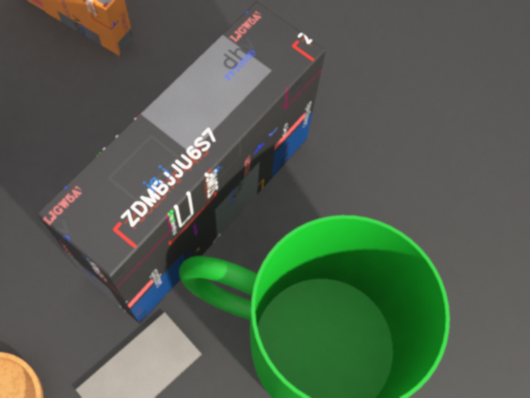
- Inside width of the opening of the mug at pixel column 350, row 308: 0.081 m
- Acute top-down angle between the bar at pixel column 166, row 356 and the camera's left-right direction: 43 deg
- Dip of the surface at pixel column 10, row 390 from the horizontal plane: 0 deg
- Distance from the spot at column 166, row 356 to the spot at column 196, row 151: 0.123 m
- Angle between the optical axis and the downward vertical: 22 deg
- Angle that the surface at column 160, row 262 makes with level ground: 90 deg
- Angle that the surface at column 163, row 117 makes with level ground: 0 deg
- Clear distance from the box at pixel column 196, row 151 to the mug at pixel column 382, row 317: 0.009 m
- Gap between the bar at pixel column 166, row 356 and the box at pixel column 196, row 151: 0.005 m
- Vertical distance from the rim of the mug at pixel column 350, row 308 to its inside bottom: 0.092 m
